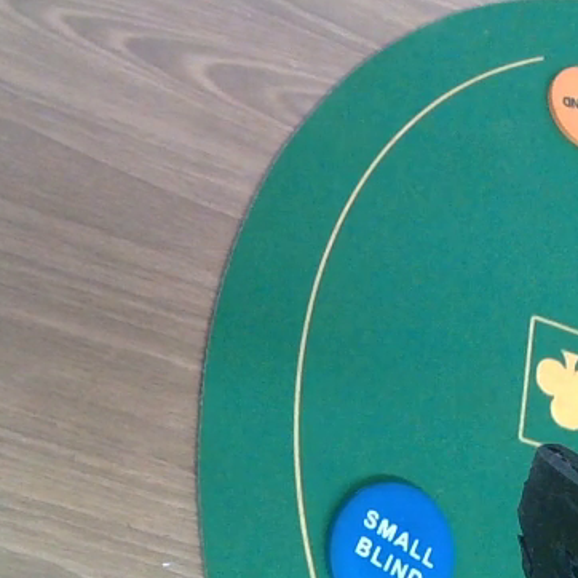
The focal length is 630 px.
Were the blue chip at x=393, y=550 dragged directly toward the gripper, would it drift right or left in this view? left
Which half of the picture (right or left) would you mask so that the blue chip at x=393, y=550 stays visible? left
